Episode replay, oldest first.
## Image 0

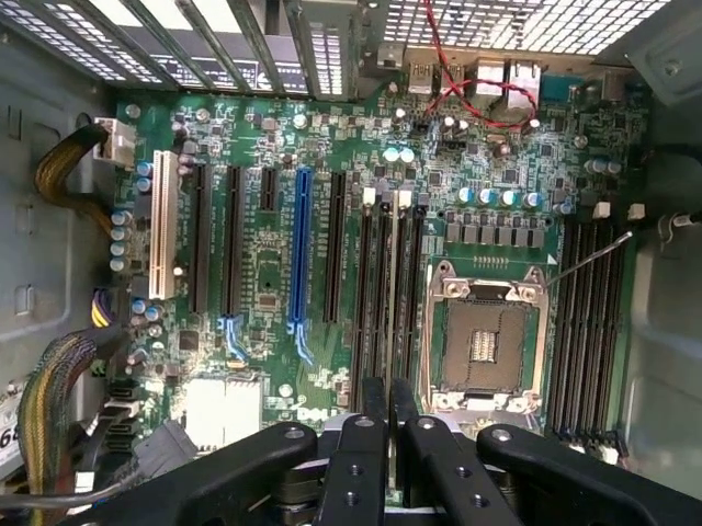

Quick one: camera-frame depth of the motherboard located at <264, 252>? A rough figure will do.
26 centimetres

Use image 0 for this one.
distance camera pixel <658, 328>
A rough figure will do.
25 centimetres

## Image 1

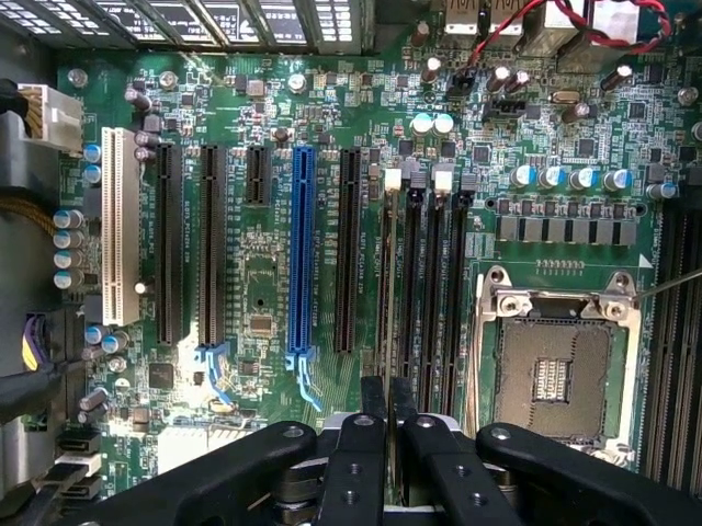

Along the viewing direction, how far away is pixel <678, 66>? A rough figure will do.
18 centimetres

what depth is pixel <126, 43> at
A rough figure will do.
18 centimetres

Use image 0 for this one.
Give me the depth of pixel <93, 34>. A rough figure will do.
18 centimetres

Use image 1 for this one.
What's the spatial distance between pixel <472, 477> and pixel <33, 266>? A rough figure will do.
20 centimetres

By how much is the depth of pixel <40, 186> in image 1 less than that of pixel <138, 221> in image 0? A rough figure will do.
7 centimetres

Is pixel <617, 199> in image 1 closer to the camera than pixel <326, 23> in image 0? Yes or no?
no

